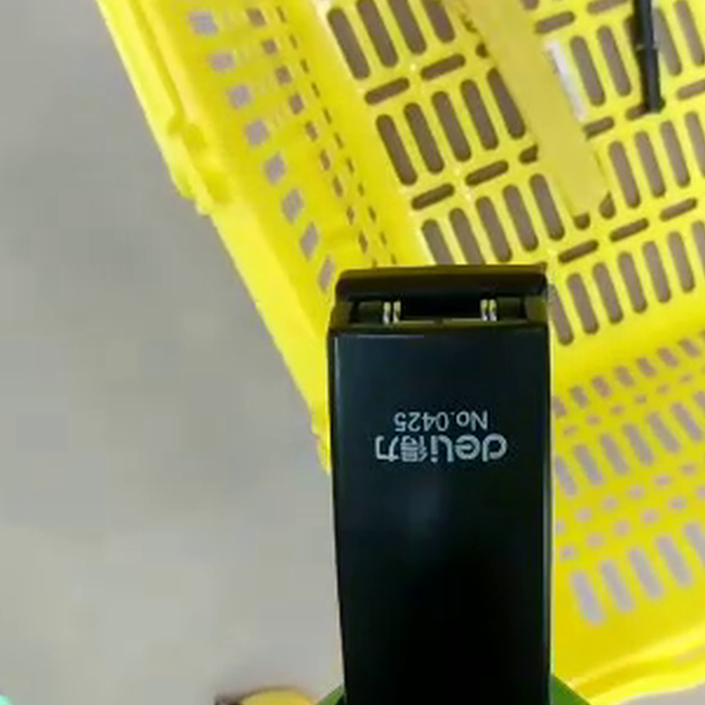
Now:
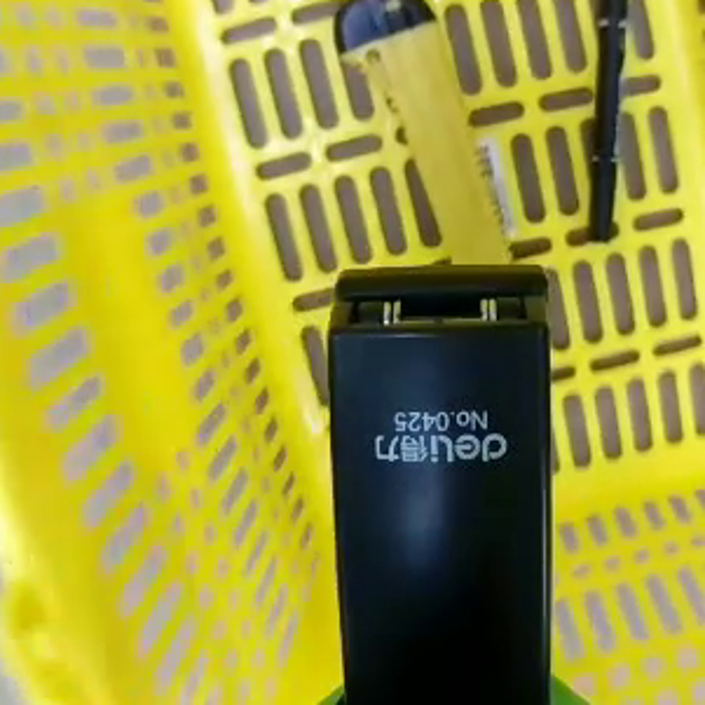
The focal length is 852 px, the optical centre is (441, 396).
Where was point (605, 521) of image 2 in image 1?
[693, 341]
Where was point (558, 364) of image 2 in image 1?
[634, 219]
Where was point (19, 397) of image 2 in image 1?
[298, 267]
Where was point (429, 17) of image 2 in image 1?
out of view
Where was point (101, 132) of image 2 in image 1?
[273, 74]
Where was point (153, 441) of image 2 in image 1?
hidden
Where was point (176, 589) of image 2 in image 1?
hidden
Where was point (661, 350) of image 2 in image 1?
out of view
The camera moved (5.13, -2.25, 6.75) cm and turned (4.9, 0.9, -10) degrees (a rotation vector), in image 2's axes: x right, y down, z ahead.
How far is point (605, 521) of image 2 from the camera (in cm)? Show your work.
Same point in image 1: (693, 341)
Lens distortion: too large to triangulate
Estimated depth ≈ 34.6 cm
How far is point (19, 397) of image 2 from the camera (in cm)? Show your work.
Same point in image 1: (298, 267)
Lens distortion: too large to triangulate
Estimated depth ≈ 16.6 cm
